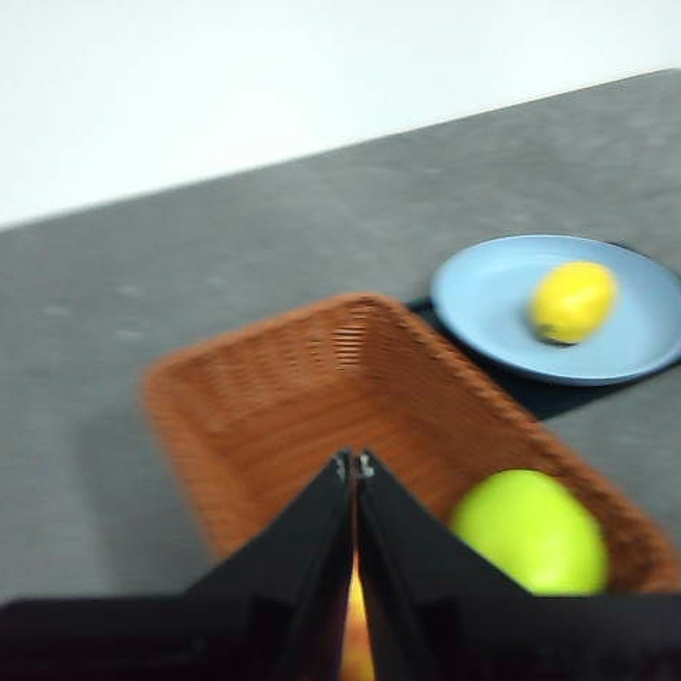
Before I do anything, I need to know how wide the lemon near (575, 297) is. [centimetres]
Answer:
7.4
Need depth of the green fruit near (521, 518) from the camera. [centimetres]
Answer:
30.6
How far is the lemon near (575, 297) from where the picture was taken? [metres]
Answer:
0.484
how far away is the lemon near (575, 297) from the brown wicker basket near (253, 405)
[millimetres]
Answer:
252
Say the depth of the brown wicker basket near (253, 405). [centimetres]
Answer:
46.6
